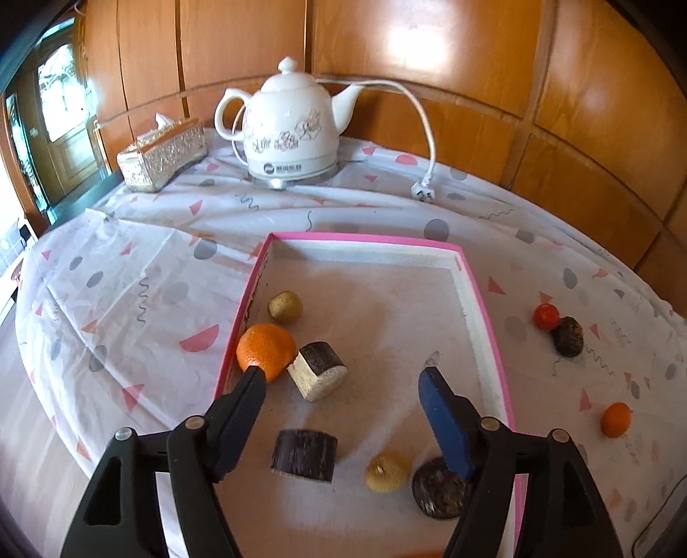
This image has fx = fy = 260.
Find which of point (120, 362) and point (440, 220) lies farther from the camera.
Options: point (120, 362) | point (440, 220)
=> point (440, 220)
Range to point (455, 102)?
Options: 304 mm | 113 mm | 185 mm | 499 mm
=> 304 mm
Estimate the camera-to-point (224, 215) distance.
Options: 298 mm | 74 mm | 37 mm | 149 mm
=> 298 mm
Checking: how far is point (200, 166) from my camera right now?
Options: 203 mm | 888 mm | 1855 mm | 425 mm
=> 425 mm
